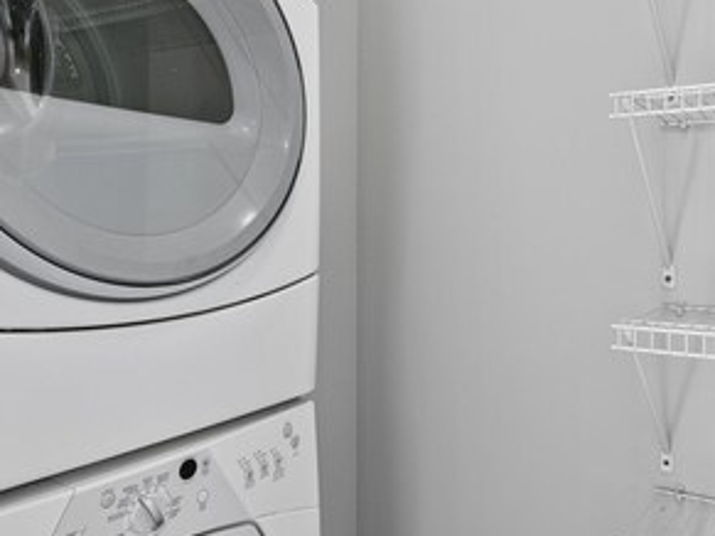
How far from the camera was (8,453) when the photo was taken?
0.88 metres

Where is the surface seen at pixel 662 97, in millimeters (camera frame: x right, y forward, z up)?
(501, 1065, 280)

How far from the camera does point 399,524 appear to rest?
1789 mm

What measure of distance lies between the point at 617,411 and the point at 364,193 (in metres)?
0.83

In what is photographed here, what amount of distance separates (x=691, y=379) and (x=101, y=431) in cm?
100

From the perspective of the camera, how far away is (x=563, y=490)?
149cm

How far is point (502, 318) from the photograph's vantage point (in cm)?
157

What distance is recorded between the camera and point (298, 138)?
3.84 feet

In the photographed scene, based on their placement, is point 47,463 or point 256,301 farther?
point 256,301

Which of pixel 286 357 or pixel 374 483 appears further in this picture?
pixel 374 483

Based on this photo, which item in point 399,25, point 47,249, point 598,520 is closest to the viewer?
point 47,249

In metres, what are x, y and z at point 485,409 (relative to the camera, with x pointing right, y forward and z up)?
(0.30, 1.61, -0.32)

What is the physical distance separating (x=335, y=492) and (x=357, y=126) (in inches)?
36.1

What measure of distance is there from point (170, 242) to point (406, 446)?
981mm

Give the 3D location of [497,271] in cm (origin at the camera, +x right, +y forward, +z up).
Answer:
(33, 157, -1)

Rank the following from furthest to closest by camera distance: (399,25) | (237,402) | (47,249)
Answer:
(399,25) → (237,402) → (47,249)

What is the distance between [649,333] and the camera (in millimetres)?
1119

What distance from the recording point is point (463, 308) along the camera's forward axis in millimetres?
1639

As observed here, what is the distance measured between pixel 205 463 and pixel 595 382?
31.3 inches

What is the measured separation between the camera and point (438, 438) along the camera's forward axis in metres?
1.70

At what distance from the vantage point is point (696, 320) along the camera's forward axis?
121 cm

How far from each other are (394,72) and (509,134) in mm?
374
